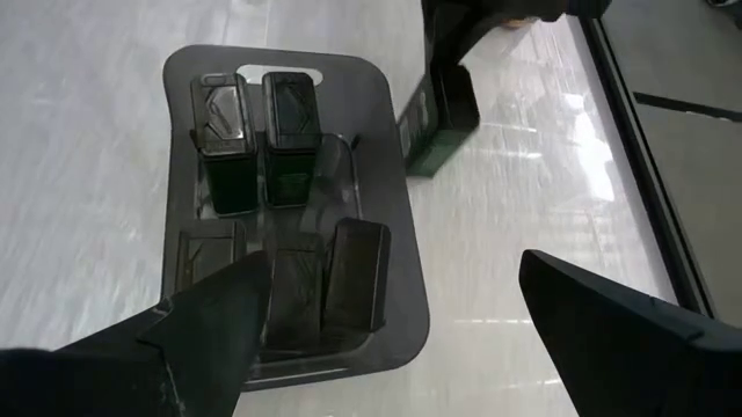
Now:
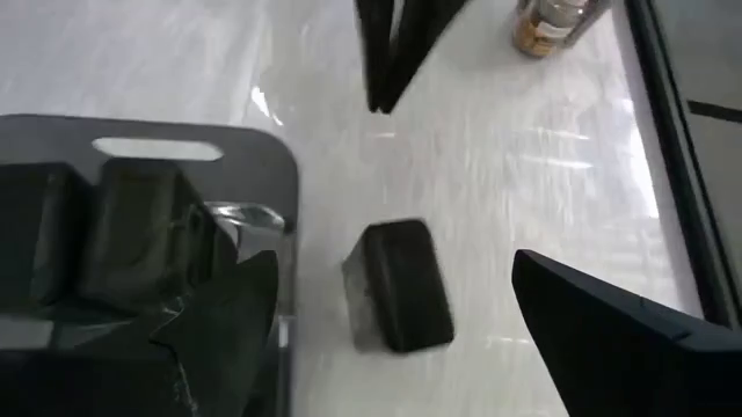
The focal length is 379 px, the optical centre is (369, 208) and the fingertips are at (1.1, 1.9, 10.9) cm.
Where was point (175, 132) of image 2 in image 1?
[299, 60]
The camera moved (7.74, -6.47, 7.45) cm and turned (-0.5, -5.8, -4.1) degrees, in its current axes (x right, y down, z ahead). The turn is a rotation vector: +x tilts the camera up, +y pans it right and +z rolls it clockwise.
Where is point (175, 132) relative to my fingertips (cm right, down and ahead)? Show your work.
In image 1: (299, 60)
Lens distortion: small
With the camera's turn undone = (299, 60) rotated by (0.5, 5.8, 4.1) degrees = (349, 55)
Shift in x = 349 - 175 = 174 px
Pixels from centre = 349 - 369 = -20 px
Depth = (focal length * move right - pixels from centre * move ahead) / shift = (379 * 7.74 - (-20) * 7.45) / 174 = (2933.46 - (-149)) / 174 = 3082.46 / 174 = 17.7 cm
Right of the camera = (x - centre x) * depth / focal length = (175 - 369) * 17.7 / 379 = -9.1 cm
Down from the camera = (y - centre y) * depth / focal length = (132 - 208) * 17.7 / 379 = -3.5 cm
From the fingertips = (right, down, depth) - fingertips = (-9.1, -3.5, 17.7) - (1.1, 1.9, 10.9) = (-10.2, -5.4, 6.8) cm
Would closing now pinch that exact spot? no
